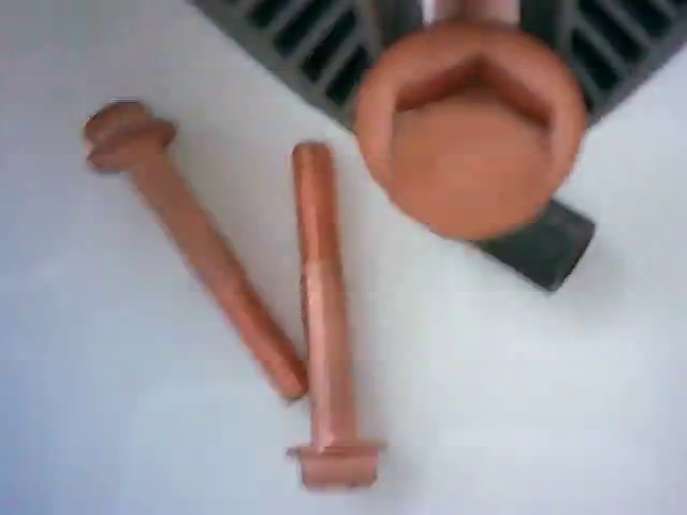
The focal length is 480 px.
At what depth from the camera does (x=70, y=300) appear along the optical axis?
0.22 m

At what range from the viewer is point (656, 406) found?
25.0 centimetres

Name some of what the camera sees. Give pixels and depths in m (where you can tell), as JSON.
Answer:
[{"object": "copper bolt", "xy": [469, 128], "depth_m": 0.067}, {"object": "loose sleeve", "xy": [537, 245]}]

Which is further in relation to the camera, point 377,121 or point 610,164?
point 610,164

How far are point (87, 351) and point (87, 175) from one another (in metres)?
0.08

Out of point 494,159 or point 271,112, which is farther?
point 271,112

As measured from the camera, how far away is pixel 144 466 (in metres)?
0.23

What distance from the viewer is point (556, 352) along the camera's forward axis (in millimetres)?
245

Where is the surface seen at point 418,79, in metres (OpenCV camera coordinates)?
(0.010, -0.024, 0.066)

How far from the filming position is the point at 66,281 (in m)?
0.22

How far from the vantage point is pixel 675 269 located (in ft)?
0.82

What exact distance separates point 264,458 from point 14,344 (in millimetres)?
125

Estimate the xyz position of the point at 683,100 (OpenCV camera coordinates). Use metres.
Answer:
(0.173, -0.080, 0.246)

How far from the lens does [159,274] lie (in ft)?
0.74

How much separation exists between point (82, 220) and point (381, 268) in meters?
0.14

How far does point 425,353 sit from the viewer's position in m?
0.24

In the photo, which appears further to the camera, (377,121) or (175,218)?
(175,218)

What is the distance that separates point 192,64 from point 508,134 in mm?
197
